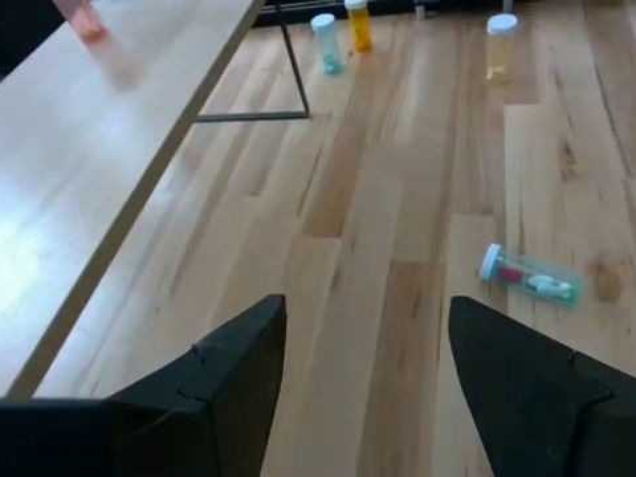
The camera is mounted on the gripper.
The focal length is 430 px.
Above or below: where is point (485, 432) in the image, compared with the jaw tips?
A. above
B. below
B
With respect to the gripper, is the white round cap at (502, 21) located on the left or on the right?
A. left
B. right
B
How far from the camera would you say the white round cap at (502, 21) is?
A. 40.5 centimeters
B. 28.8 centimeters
A
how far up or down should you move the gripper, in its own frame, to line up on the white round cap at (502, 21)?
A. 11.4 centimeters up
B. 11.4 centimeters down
A
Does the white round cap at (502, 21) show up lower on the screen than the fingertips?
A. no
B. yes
A
